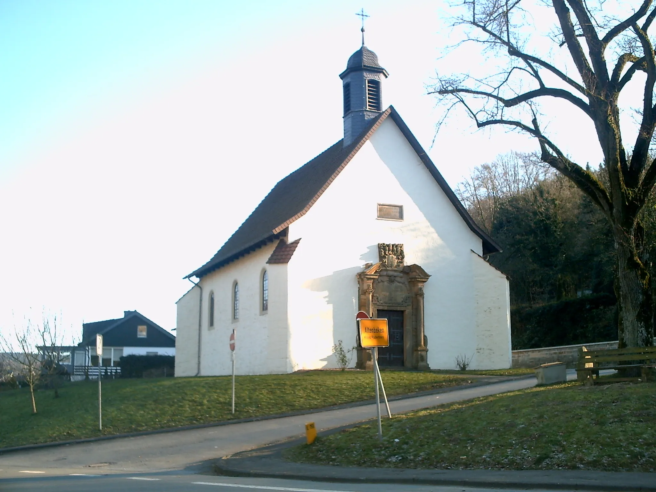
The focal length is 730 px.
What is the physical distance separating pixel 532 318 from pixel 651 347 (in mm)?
25012

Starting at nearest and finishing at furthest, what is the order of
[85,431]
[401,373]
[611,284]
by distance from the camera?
[85,431] → [401,373] → [611,284]

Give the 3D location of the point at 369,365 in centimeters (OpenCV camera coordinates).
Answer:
(149, 436, 2666)

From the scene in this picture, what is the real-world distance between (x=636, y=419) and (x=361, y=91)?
72.5 feet

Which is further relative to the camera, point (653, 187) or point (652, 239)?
point (652, 239)

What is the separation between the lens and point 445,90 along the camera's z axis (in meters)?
18.6

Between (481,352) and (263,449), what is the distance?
16188 millimetres

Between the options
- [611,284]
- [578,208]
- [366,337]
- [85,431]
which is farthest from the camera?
[578,208]

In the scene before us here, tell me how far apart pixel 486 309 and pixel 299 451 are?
674 inches

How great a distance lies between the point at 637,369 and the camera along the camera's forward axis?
16219 mm

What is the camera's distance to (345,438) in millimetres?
13781

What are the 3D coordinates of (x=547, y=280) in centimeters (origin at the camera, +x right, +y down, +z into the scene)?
(1296, 203, 4325)

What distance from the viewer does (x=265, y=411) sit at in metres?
19.8

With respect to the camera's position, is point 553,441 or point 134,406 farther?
point 134,406

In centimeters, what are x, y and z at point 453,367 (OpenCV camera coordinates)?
(485, 471, 2845)

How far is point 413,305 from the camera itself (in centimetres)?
2819

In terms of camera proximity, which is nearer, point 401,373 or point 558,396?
point 558,396

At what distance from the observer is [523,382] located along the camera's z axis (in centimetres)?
2147

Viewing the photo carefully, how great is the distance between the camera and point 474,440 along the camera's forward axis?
12102 millimetres

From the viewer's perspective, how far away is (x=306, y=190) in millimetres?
30531

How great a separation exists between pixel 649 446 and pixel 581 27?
35.5ft

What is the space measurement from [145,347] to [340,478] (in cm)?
5512

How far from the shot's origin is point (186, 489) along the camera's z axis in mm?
9633
